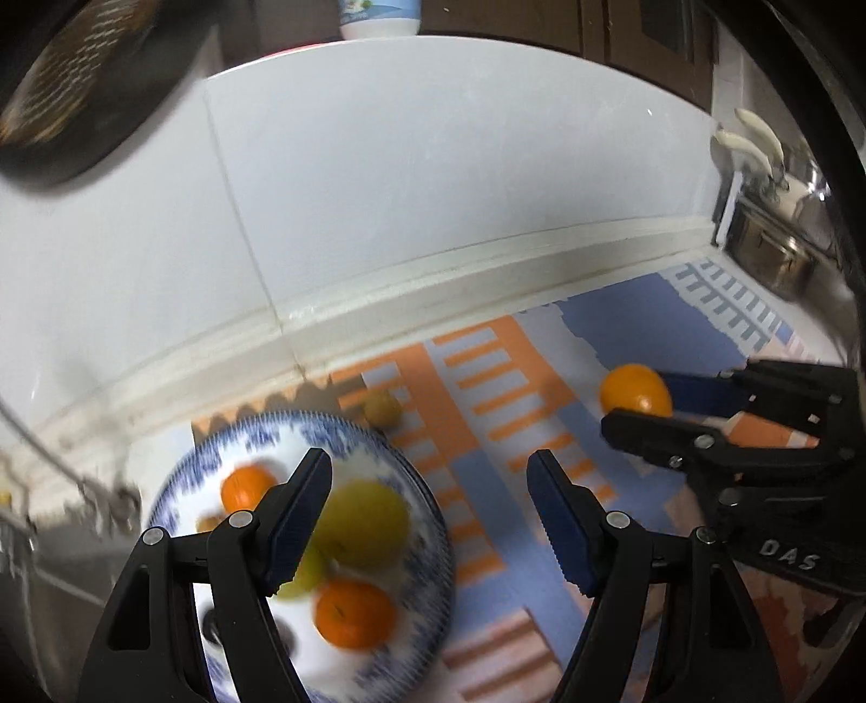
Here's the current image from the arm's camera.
**Question:** Verify: width of the small yellow fruit at <383, 411> > 1 centimetre? Return a boolean.
**Answer:** true

**Question:** Can you tell how far the blue-and-white plate at <277, 440> is from the camera? In centimetres, please. No need to be exact. Write numbers in words.
**Answer:** twenty-one centimetres

